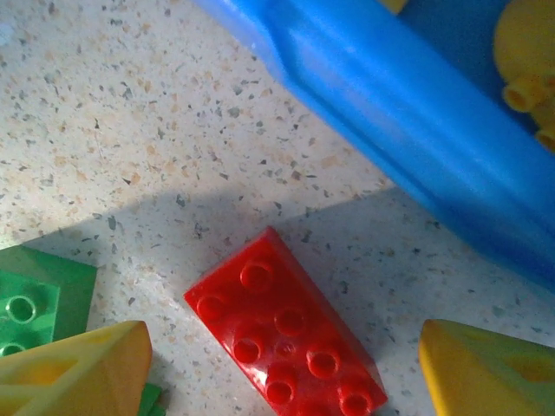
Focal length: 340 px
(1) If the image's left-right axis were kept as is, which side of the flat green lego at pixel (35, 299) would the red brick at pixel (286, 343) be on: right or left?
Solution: right
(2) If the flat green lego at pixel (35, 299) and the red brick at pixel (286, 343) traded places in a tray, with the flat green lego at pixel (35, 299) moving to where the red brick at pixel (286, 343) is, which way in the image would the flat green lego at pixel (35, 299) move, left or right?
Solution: right
